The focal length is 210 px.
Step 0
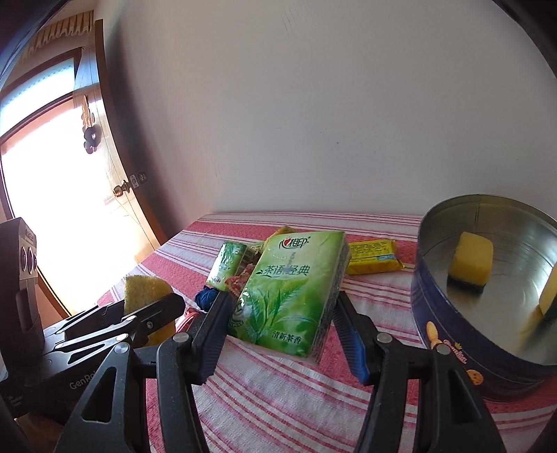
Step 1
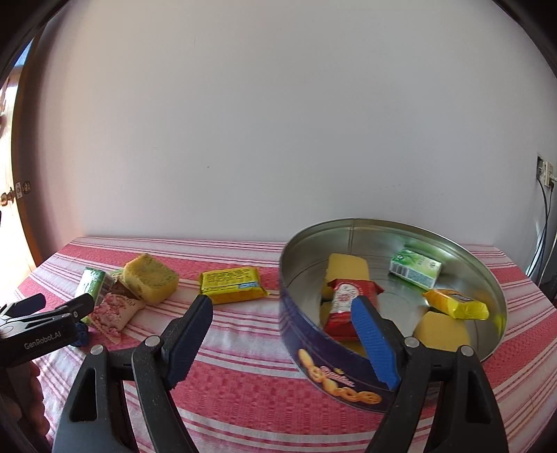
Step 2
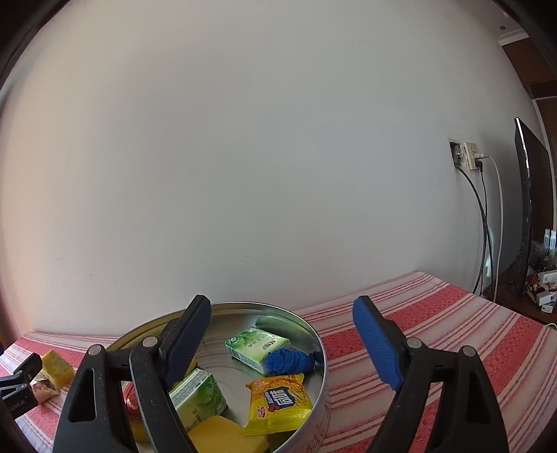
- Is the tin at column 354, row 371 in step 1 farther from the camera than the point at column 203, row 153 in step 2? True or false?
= False.
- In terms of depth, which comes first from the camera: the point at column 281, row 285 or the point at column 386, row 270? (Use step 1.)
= point at column 281, row 285
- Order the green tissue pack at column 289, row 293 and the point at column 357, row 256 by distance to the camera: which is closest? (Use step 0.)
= green tissue pack at column 289, row 293
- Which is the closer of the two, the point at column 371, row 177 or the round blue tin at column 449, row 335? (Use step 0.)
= round blue tin at column 449, row 335
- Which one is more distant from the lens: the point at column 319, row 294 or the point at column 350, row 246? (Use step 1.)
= point at column 350, row 246
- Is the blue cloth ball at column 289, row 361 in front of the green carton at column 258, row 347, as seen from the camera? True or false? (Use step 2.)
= True.
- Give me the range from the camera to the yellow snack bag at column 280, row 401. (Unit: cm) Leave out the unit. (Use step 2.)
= 14.1
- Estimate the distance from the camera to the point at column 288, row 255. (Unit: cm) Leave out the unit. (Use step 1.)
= 23.6
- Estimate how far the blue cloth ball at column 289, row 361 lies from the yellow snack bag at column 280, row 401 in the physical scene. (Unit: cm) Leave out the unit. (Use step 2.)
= 5.6
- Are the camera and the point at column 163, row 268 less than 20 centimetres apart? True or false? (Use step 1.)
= False.
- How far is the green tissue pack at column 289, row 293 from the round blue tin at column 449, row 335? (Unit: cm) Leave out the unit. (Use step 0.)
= 12.6
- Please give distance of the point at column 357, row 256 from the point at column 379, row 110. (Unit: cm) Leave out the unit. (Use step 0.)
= 23.8
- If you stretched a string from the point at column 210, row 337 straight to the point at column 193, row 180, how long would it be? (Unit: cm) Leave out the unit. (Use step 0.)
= 68.4
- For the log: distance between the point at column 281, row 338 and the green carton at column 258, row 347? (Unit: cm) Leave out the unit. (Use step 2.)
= 2.9
